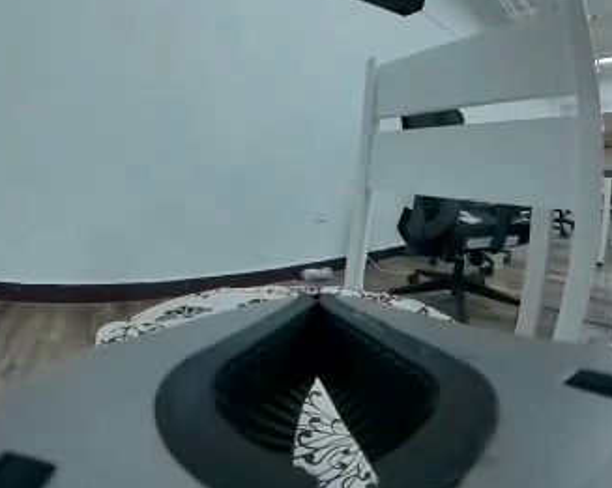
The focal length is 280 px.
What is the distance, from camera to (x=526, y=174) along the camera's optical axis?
0.838ft

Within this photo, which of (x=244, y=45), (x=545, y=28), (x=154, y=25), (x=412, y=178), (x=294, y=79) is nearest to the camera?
(x=545, y=28)

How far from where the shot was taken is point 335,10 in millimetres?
1279

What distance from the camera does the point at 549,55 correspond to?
0.660 ft

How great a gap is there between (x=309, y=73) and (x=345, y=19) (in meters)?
0.486

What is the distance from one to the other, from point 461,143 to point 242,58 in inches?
46.95

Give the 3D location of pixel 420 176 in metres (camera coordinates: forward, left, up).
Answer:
(0.375, -0.163, 0.090)

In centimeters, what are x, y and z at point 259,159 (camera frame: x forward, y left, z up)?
(130.7, 22.9, 39.9)

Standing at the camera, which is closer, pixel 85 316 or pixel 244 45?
pixel 85 316

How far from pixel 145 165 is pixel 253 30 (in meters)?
0.823

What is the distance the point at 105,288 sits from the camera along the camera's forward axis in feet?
3.560

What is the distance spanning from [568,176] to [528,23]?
18.6 cm

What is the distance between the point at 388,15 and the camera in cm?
148.8

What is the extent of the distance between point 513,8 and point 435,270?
303.9 centimetres

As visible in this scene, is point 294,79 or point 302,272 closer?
point 294,79

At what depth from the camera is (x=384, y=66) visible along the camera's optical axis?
404mm

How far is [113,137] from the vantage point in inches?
37.05

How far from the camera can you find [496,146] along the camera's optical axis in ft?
0.912

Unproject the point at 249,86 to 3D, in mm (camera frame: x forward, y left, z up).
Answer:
(1173, 274, 729)

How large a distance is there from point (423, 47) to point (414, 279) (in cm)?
176.6

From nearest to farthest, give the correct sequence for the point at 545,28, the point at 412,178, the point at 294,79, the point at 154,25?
the point at 545,28, the point at 412,178, the point at 154,25, the point at 294,79

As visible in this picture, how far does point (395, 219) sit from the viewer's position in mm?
1903

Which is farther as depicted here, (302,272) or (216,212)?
(302,272)
